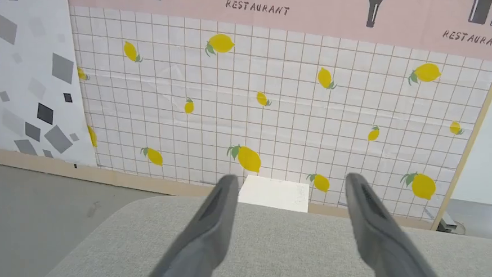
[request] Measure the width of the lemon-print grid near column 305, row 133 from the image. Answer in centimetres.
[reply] 46.5
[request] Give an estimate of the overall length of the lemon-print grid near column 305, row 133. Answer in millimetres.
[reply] 1238
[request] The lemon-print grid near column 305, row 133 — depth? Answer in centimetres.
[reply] 89.0
